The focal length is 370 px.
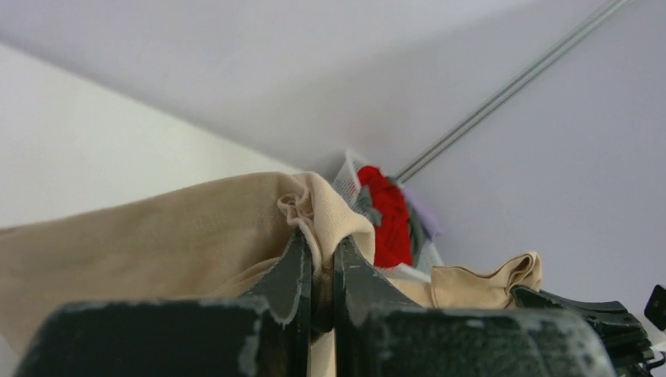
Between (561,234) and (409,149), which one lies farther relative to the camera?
(409,149)

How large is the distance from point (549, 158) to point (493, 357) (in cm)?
96.1

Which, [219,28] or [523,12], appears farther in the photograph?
[523,12]

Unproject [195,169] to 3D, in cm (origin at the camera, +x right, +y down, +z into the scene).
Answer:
(-23.8, -3.2, 62.7)

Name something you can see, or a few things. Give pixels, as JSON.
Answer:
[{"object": "tan t-shirt", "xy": [176, 239]}]

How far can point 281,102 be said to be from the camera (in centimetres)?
75.1

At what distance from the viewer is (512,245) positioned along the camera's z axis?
0.85 m

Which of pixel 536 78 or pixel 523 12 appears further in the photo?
pixel 536 78

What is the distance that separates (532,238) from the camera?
832mm

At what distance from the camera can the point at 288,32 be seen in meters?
0.65

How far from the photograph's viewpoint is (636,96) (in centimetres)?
76.8

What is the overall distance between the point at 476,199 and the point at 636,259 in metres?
0.34

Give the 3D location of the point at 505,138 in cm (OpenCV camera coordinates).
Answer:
(44.0, -12.7, 93.5)

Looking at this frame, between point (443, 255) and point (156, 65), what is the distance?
0.78 meters

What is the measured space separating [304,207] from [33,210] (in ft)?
1.34

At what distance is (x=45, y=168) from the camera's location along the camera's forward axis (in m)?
0.44

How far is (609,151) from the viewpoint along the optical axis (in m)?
0.78

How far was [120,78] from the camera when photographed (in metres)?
0.60
